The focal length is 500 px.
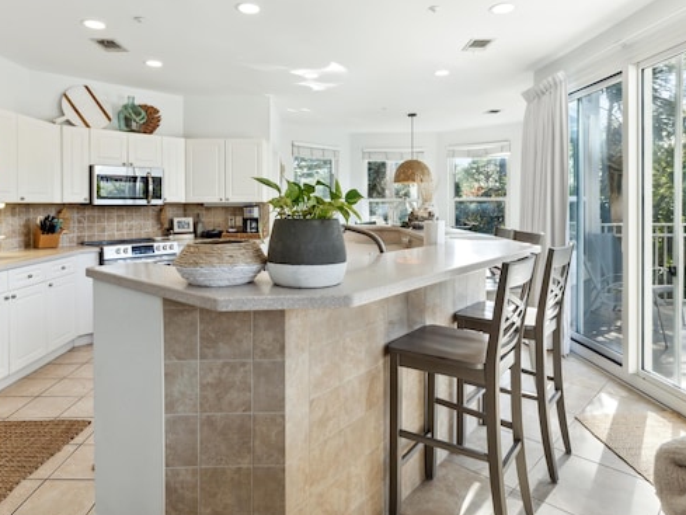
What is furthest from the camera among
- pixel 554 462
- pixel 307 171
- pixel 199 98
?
pixel 307 171

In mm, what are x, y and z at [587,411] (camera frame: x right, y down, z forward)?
(1562, 989, 3286)

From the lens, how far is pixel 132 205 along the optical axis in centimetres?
525

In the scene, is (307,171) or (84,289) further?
(307,171)

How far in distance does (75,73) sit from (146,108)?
76 centimetres

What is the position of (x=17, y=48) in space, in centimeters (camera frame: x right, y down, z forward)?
(-269, -172, 396)

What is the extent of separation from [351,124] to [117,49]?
4273 mm

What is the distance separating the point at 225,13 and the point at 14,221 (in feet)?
9.05

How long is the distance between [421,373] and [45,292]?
10.4 feet

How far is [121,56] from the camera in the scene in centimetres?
422

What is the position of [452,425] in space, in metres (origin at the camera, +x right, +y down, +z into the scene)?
(0.57, 0.88, 2.66)

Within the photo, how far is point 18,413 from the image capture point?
10.2 feet

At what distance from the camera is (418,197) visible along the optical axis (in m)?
8.35

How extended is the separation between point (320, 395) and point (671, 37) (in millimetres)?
3248

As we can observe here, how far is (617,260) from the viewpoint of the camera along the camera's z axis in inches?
155

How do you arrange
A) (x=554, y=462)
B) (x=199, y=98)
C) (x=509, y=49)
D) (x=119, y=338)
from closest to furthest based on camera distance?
(x=119, y=338)
(x=554, y=462)
(x=509, y=49)
(x=199, y=98)

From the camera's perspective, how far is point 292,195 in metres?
1.50

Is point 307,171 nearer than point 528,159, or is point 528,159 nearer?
point 528,159

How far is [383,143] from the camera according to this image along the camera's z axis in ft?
28.7

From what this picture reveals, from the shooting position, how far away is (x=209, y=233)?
18.7 feet

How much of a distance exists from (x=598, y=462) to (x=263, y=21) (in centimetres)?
344

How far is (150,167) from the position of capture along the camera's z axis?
17.0 feet

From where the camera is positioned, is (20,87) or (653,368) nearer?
(653,368)
